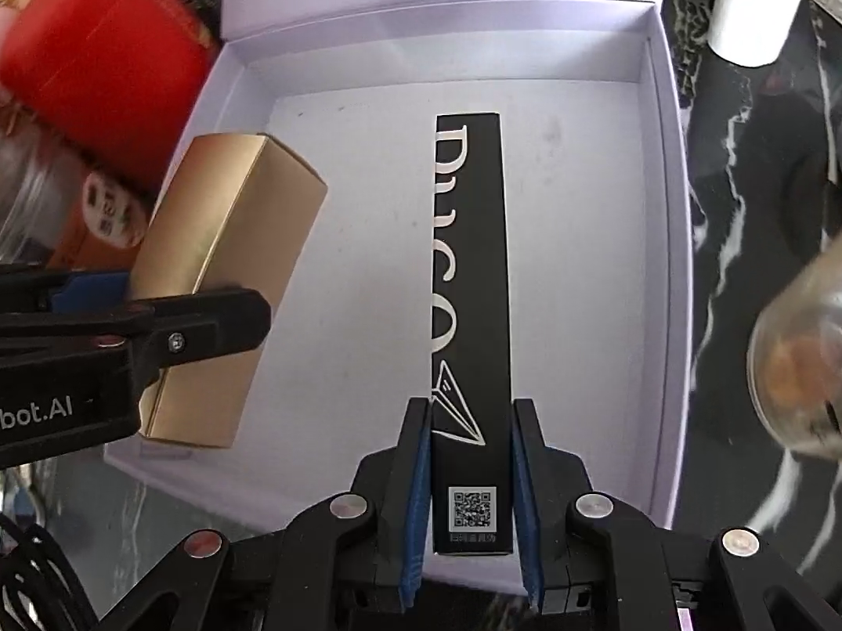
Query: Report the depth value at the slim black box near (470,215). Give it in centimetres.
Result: 12.2 centimetres
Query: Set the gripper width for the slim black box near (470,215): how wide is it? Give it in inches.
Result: 0.7 inches
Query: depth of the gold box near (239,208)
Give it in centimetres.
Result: 13.1 centimetres
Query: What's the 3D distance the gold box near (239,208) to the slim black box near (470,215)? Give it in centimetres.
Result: 7.0 centimetres
